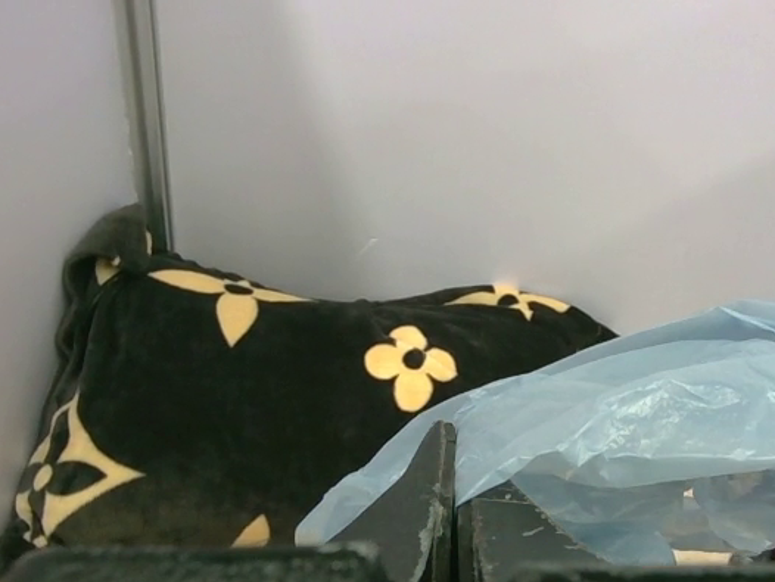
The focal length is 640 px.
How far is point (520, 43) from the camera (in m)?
0.678
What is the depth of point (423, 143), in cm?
74.3
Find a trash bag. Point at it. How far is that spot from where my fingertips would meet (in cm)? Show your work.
Where the fingertips would meet: pixel (458, 436), depth ~ 14.9 cm
Trash bag: pixel (758, 426), depth ~ 13.1 cm
Forward = object depth - fingertip depth = 13.1 - 14.9 = -1.8 cm
Right of the fingertips ~ 6.2 cm
Down from the fingertips ~ -0.4 cm
Straight-line distance = sqrt(forward**2 + right**2 + down**2) = sqrt((-1.8)**2 + 6.2**2 + (-0.4)**2) = 6.5 cm
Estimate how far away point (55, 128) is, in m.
0.522
